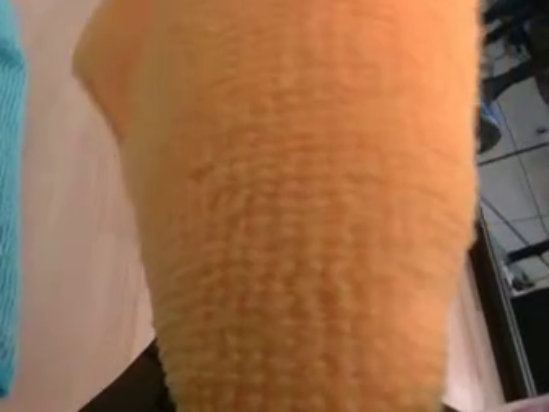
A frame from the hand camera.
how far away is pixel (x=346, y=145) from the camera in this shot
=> approximately 63 millimetres
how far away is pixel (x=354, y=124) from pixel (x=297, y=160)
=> approximately 8 millimetres
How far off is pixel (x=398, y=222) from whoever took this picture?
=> approximately 63 millimetres
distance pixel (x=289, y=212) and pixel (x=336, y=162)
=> approximately 8 millimetres
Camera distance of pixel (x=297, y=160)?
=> approximately 63 millimetres
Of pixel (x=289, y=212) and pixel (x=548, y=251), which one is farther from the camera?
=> pixel (x=548, y=251)
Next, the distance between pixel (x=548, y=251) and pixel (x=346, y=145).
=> approximately 3785 millimetres
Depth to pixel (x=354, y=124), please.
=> approximately 64 millimetres
